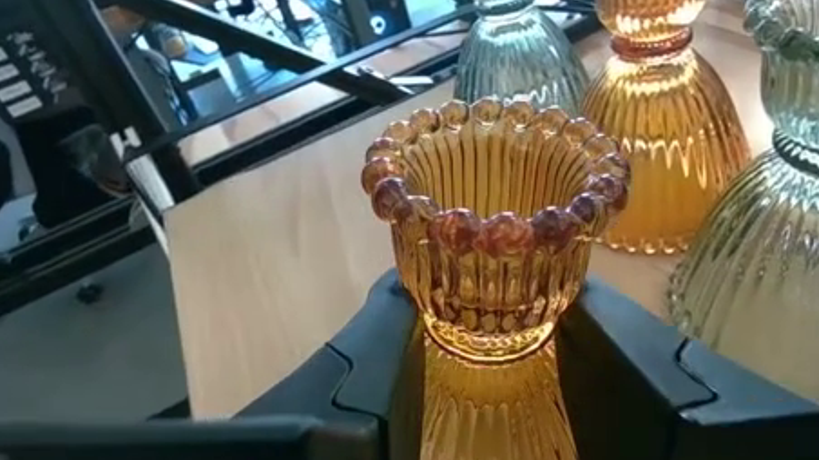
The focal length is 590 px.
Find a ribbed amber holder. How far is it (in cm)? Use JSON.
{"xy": [656, 102], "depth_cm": 18.2}
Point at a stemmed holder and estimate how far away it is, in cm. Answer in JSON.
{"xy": [520, 66], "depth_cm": 23.6}
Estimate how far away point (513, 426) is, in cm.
10.0
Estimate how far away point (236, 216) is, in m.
0.265
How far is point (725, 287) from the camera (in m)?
0.147
